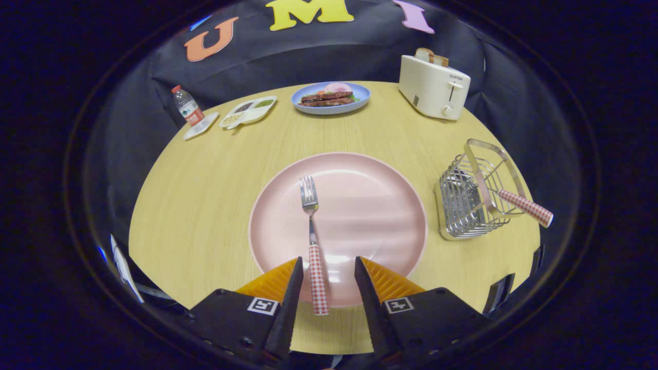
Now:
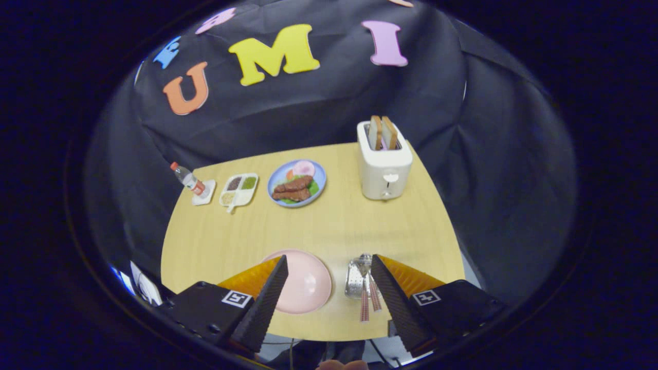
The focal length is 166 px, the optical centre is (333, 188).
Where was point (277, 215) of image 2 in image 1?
[303, 126]
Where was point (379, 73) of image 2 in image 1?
[410, 33]
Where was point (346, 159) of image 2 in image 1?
[385, 89]
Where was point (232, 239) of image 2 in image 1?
[224, 162]
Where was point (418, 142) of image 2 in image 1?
hidden
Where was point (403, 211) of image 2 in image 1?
[463, 135]
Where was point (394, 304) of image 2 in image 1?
on the gripper
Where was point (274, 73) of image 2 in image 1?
[307, 21]
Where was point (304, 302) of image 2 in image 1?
hidden
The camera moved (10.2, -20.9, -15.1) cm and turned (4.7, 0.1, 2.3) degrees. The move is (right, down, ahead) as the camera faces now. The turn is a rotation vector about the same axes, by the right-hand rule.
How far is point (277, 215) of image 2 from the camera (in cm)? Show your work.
Match in image 1: (303, 126)
Lens distortion: too large to triangulate
Depth by eye ~ 47.5 cm
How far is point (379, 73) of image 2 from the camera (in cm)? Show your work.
Match in image 1: (410, 33)
Lens distortion: too large to triangulate
Depth by eye ~ 47.9 cm
